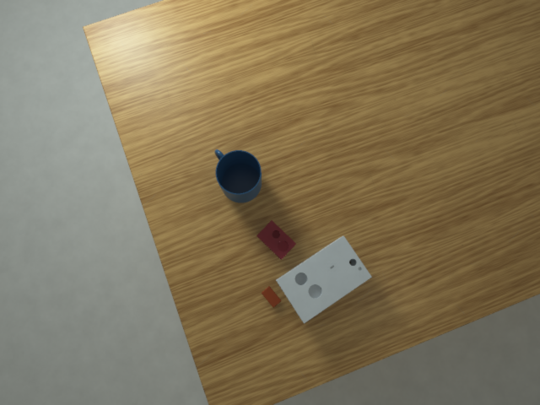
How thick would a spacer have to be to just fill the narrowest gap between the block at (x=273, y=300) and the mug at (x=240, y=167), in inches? 8.0 inches.
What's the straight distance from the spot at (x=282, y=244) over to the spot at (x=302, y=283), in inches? 4.0 inches.
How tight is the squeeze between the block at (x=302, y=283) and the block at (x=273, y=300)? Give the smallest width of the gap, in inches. 0.6 inches.
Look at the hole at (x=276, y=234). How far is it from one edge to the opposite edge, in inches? 0.7 inches.
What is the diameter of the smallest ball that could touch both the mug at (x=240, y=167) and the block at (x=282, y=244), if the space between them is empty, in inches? 2.7 inches.
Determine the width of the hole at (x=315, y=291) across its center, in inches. 1.2 inches.
